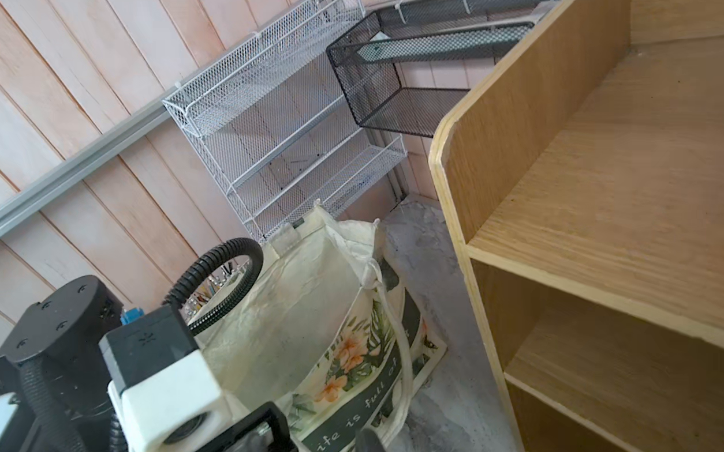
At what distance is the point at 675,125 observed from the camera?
0.28m

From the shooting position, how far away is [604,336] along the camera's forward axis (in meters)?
0.36

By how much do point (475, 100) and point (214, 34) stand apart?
0.54 metres

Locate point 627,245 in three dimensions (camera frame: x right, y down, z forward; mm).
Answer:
(142, 10, 234)

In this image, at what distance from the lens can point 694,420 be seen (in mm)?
299

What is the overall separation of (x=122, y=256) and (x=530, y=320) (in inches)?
24.31

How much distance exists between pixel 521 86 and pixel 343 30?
1.306 ft

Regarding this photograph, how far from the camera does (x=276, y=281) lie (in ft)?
1.74

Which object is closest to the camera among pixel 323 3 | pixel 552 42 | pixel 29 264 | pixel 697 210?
pixel 697 210

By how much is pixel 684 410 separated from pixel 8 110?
2.584ft

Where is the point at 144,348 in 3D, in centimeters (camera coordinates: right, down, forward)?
(-8.0, 4.2, 13.2)

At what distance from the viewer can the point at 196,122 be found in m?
0.53

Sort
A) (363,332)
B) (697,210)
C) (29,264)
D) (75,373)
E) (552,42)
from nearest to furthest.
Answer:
1. (75,373)
2. (697,210)
3. (552,42)
4. (363,332)
5. (29,264)

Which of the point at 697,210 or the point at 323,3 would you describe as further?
the point at 323,3

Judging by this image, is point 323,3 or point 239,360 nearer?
point 239,360

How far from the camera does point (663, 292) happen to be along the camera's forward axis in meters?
0.21

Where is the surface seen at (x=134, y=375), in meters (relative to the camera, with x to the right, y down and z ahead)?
(-0.080, 0.049, 0.126)

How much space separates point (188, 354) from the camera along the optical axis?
0.14 m

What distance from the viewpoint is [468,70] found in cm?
61.6

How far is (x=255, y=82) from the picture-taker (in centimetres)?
56.6

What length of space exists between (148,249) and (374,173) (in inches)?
17.12

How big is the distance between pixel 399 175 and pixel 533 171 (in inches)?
24.04

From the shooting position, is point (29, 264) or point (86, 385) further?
point (29, 264)
